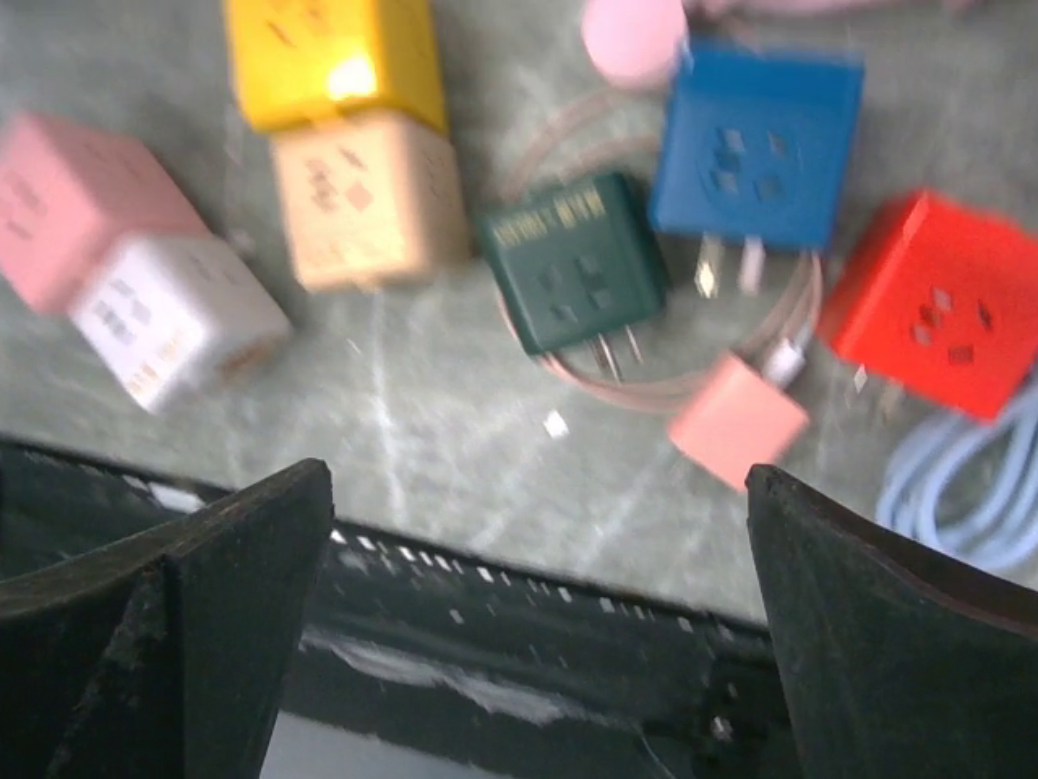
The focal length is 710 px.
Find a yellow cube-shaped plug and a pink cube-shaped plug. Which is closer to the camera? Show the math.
Yellow cube-shaped plug: pixel (336, 57), depth ~ 24.3 cm
Pink cube-shaped plug: pixel (70, 187), depth ~ 27.7 cm
Comparison: 24.3 < 27.7
Answer: yellow cube-shaped plug
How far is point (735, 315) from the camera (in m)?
0.298
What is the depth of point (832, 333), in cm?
24.9
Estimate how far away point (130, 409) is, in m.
0.374
